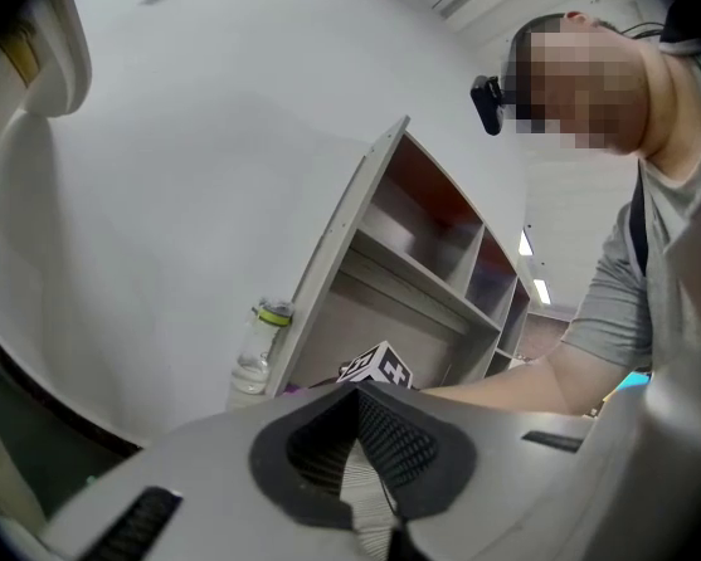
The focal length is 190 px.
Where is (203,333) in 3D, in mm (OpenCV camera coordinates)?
(-282, 101, 297)

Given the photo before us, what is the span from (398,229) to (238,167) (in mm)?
383

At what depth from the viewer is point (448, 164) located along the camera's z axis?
551 millimetres

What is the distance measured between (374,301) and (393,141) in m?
0.336

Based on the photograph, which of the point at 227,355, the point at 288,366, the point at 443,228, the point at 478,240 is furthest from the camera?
the point at 443,228

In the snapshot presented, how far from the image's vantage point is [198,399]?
0.287 meters

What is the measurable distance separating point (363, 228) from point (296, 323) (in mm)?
181

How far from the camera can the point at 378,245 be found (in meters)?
0.314

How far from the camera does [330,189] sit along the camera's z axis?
387 mm

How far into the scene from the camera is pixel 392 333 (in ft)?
1.607

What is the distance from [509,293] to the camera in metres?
0.562

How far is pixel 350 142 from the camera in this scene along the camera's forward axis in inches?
15.66

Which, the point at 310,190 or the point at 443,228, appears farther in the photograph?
the point at 443,228

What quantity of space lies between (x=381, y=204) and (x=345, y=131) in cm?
19.8

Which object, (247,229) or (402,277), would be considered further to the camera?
(402,277)

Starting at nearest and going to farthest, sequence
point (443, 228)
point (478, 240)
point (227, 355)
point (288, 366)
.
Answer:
point (288, 366) → point (227, 355) → point (478, 240) → point (443, 228)

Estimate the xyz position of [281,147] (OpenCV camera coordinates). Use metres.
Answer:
(-0.139, -0.277, 0.336)

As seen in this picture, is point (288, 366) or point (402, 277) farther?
point (402, 277)

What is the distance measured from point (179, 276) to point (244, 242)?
0.141 m

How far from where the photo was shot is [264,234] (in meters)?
0.339

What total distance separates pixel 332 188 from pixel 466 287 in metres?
0.378

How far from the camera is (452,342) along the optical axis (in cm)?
62.0

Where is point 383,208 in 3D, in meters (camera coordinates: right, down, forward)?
(0.079, -0.175, 0.443)
